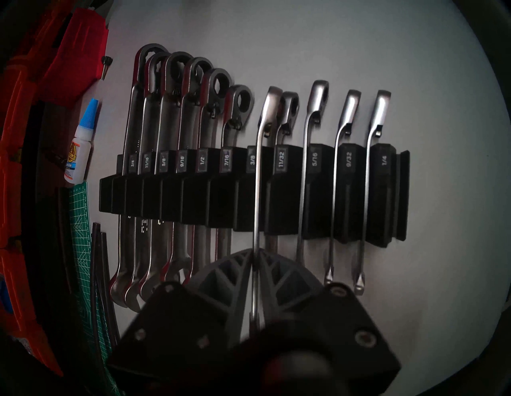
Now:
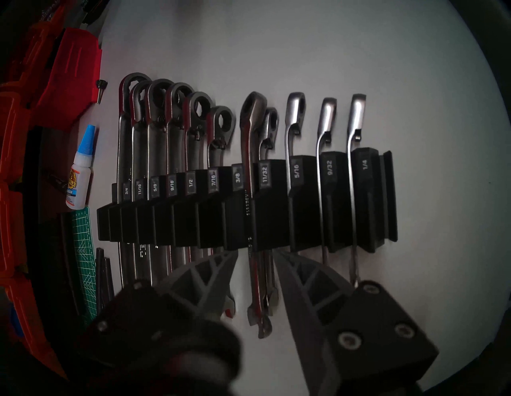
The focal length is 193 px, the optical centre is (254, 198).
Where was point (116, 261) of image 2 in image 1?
[114, 235]
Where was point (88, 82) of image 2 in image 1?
[94, 58]
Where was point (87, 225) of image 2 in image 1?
[84, 200]
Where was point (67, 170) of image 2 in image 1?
[66, 146]
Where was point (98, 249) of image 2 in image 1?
[95, 224]
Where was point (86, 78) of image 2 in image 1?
[92, 55]
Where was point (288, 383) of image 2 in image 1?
hidden
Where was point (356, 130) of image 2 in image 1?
moved
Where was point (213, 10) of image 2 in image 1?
out of view
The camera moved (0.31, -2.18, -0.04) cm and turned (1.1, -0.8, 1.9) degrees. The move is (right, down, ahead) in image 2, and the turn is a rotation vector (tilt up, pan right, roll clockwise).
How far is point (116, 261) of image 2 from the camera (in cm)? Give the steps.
In image 1: (114, 235)
Lens distortion: too large to triangulate
Depth by eye ≈ 20.4 cm
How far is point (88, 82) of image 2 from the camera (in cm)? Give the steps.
In image 1: (94, 58)
Lens distortion: too large to triangulate
Depth by eye ≈ 21.2 cm
